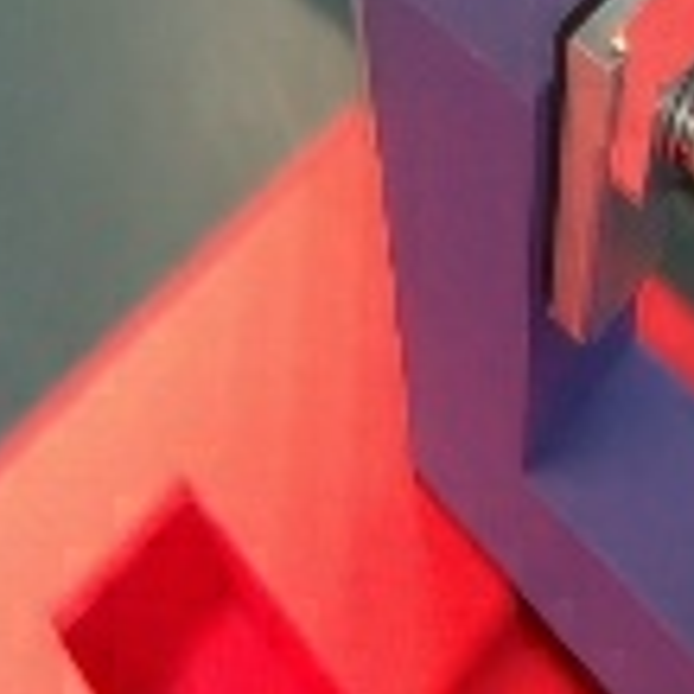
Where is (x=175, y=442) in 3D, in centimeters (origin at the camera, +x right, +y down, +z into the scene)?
(-3.6, 1.5, 21.6)

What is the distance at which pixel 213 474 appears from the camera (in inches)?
8.31

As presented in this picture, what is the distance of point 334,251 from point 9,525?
8.3 centimetres

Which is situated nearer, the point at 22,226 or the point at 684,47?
the point at 684,47

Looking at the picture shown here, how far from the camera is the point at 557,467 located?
0.170 metres

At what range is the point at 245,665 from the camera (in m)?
0.239

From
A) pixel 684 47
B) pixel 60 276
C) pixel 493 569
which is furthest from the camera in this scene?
pixel 60 276

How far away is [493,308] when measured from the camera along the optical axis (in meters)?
0.146

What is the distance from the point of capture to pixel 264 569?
200mm

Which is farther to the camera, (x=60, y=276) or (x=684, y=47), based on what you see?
(x=60, y=276)

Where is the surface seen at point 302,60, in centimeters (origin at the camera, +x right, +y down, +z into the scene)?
(-1.4, -7.1, 33.6)

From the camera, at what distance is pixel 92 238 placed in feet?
1.025

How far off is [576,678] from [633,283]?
7.7 centimetres

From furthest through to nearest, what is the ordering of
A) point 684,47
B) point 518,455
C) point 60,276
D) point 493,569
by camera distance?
point 60,276, point 493,569, point 518,455, point 684,47

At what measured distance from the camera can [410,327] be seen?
17.2 cm

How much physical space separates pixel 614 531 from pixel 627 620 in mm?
12

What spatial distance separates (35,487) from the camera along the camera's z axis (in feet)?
0.705

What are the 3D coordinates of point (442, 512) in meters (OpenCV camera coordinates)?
(0.020, 0.025, 0.201)

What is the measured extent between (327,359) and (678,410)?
80 millimetres

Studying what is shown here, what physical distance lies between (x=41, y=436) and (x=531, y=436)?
11.1cm

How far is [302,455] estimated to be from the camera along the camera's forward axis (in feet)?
0.691

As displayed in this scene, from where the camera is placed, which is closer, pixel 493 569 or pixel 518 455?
pixel 518 455

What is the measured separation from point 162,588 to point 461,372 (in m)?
0.090
